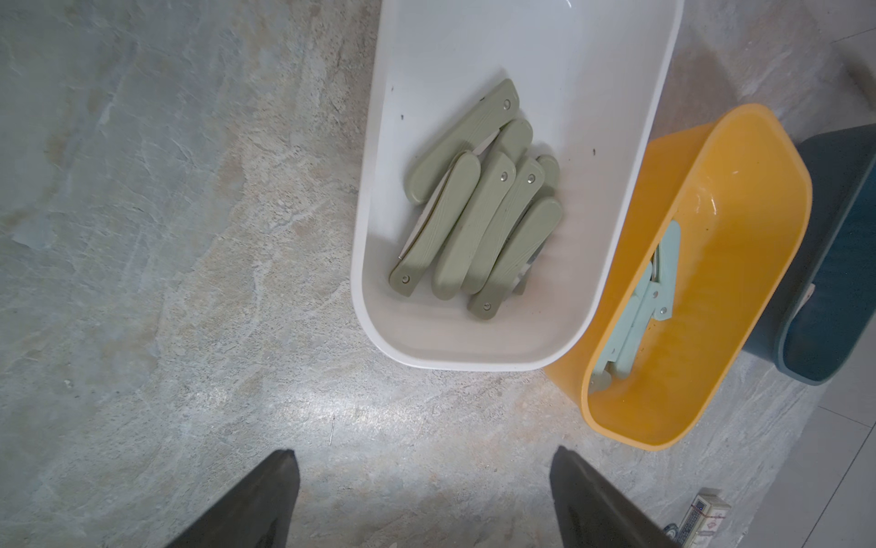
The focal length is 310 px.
- In the gripper's frame, what's the up/down move from the current aim to the white storage box near (582,55)? I need it in m.
- up 0.126m
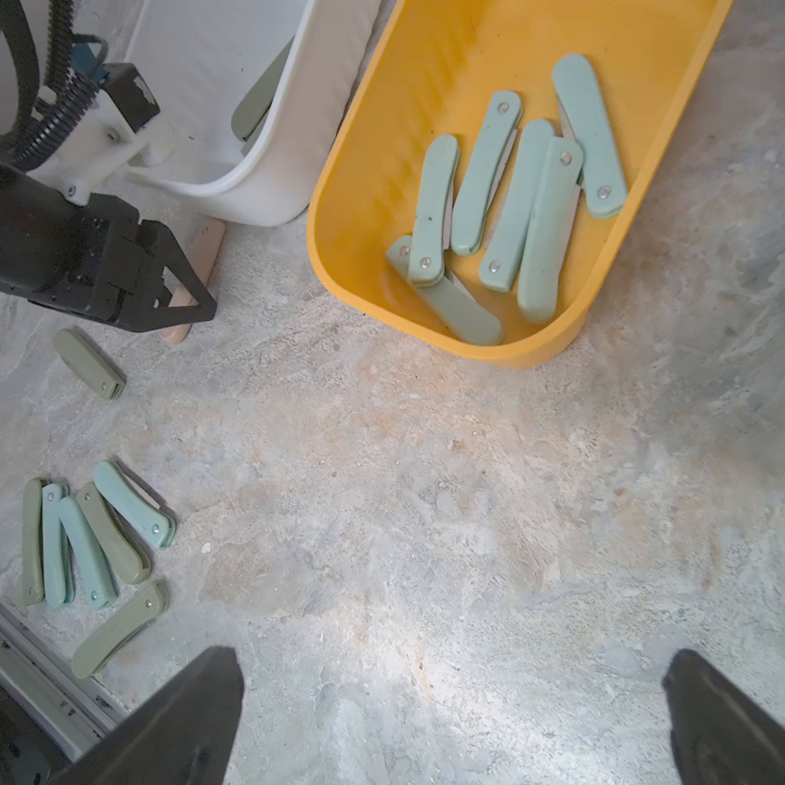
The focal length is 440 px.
- In the gripper's frame, what's the up/down move from the current aim to the yellow tub near (460,50)? I need it in m.
- up 0.158m
